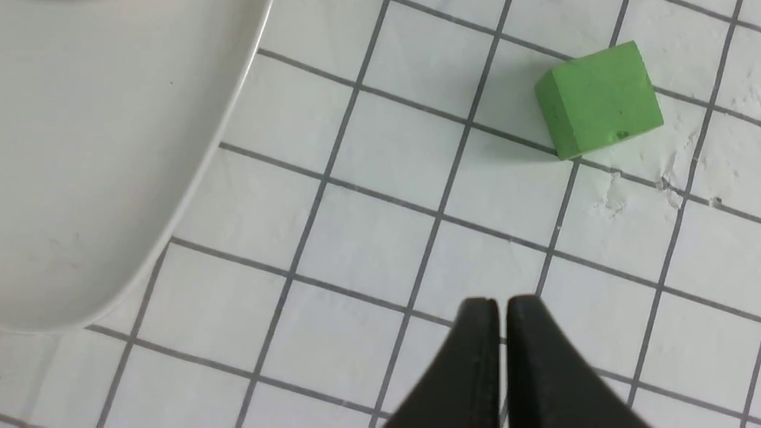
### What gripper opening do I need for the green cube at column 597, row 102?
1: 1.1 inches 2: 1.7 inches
2: 1.7 inches

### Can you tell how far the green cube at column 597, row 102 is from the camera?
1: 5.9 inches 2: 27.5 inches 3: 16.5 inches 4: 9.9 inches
4: 9.9 inches

